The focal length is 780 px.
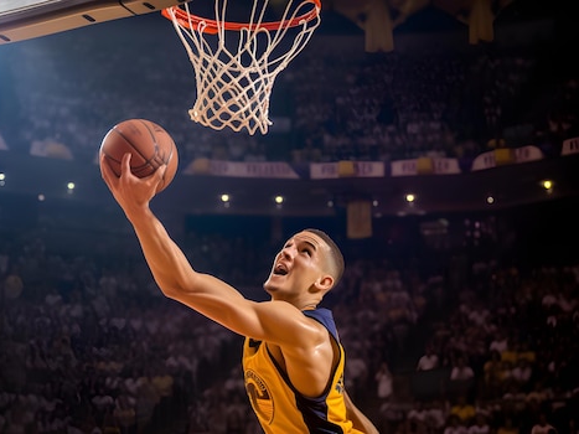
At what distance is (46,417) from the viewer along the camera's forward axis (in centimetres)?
1065

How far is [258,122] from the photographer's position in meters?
5.27

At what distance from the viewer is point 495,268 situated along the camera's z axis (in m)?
13.1

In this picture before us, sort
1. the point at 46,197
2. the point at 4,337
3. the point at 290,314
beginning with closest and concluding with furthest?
the point at 290,314
the point at 4,337
the point at 46,197

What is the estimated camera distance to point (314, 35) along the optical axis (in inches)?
621

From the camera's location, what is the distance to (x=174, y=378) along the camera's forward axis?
1157cm

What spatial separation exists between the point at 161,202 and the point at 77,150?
197 centimetres

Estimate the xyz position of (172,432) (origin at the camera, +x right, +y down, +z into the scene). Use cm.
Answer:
(-166, 307, 1108)

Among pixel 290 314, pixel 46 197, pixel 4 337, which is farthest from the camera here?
pixel 46 197

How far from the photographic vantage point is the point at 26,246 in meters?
12.7

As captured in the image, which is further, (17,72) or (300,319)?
(17,72)

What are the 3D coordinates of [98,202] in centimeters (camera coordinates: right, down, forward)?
(-342, -26, 1386)

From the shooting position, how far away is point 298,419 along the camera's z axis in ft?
10.0

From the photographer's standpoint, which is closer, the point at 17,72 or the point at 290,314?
the point at 290,314

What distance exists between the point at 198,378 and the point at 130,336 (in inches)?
49.1

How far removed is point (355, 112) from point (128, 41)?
4.69 m

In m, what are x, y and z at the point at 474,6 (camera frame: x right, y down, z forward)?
(3.33, -3.80, 14.28)

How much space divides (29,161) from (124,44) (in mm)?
3636

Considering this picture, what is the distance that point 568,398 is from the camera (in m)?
10.8

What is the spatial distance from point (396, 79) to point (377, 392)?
592cm

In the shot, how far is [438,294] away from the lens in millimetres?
13010

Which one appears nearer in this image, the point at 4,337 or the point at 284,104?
the point at 4,337

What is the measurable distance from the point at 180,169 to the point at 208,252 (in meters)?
1.68
